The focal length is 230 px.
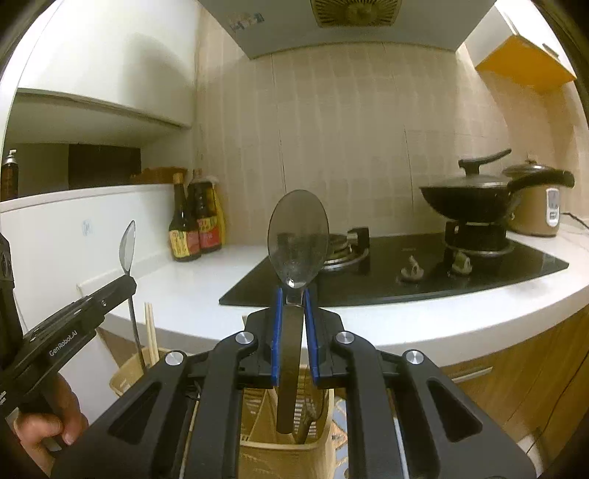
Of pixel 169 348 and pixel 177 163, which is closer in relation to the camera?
pixel 169 348

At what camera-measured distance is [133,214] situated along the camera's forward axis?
520 mm

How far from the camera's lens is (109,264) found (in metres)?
0.43

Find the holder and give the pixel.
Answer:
(258, 457)

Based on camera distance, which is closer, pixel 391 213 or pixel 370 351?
pixel 370 351

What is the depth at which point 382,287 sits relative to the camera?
1.080 ft

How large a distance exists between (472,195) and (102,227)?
0.85 meters

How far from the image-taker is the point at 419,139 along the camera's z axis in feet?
2.17

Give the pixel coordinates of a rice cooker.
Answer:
(538, 210)

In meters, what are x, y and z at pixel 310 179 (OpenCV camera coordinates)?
(0.060, -0.209, 0.770)

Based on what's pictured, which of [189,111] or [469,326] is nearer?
[469,326]

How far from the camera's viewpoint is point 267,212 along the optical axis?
0.82m

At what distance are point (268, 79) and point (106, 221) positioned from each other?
742mm

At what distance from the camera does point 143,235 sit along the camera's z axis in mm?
557

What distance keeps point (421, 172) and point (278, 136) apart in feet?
1.73

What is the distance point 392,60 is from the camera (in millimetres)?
604

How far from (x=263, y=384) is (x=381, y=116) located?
84.1 centimetres

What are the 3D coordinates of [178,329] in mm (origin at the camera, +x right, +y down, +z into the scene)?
(-159, 124, 267)

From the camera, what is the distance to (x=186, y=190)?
72.6 cm
